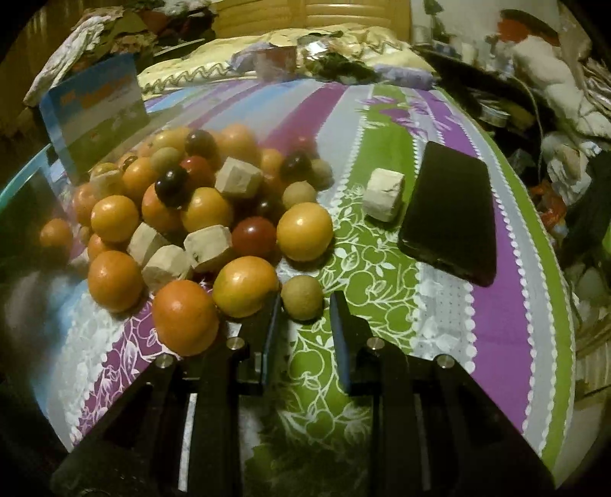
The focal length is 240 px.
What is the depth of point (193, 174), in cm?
14.1
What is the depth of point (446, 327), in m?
0.11
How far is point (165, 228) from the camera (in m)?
0.15
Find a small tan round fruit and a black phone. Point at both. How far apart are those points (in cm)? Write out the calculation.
Small tan round fruit: at (304, 297), depth ≈ 11.4 cm
Black phone: at (451, 210), depth ≈ 15.3 cm
Gap across the image ≈ 12.5 cm
Depth gap = 15.3 - 11.4 = 3.9 cm
Straight-line distance = √(gap across the image² + depth gap²) = √(12.5² + 3.9²) = 13.1 cm
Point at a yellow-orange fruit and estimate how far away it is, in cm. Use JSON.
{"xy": [244, 287], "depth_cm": 12.1}
